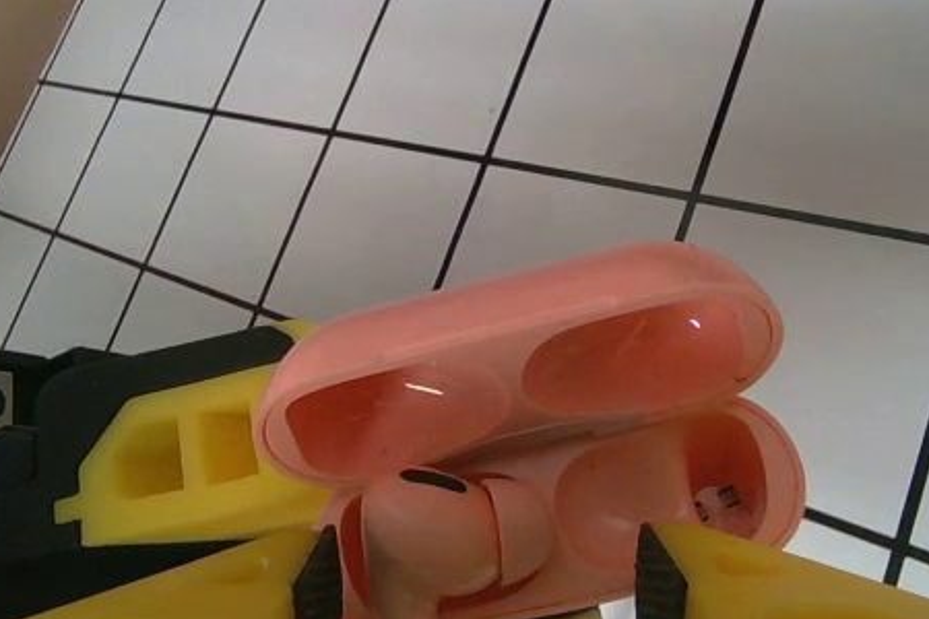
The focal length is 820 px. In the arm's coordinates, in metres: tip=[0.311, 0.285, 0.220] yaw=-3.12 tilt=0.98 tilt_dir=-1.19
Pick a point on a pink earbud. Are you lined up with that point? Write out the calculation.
Pink earbud: pixel (449, 539)
Where the gripper would land if lowered vertically: (494, 570)
Gap right in the picture ≈ -0.004 m
Gap up in the picture ≈ 0.003 m
Picture right, in the arm's axes = (cos(yaw), sin(yaw)) = (cos(-3.12), sin(-3.12)) = (-1.000, -0.022)
Picture up, in the arm's axes = (-sin(yaw), cos(yaw)) = (0.022, -1.000)
Move = gap right · picture right + gap up · picture up = -0.004 · (-1.000, -0.022) + 0.003 · (0.022, -1.000) = (0.004, -0.003) m
Target = tip + move = (0.311, 0.285) + (0.004, -0.003) = (0.315, 0.282) m
Length of the move = √(0.004² + (-0.003)²) = 0.005 m
Lined up (within 0.02 m)? 0.005 < 0.02, so yes
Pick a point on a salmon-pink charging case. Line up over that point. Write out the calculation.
Salmon-pink charging case: pixel (634, 333)
Where the gripper would land if lowered vertically: (494, 570)
Gap right in the picture ≈ 0.021 m
Gap up in the picture ≈ 0.025 m
Picture right, in the arm's axes = (cos(yaw), sin(yaw)) = (cos(-3.12), sin(-3.12)) = (-1.000, -0.022)
Picture up, in the arm's axes = (-sin(yaw), cos(yaw)) = (0.022, -1.000)
Move = gap right · picture right + gap up · picture up = 0.021 · (-1.000, -0.022) + 0.025 · (0.022, -1.000) = (-0.020, -0.025) m
Target = tip + move = (0.311, 0.285) + (-0.020, -0.025) = (0.291, 0.260) m
Length of the move = √((-0.020)² + (-0.025)²) = 0.032 m
Lined up already (within 0.02 m)? 0.032 ≥ 0.02, so no
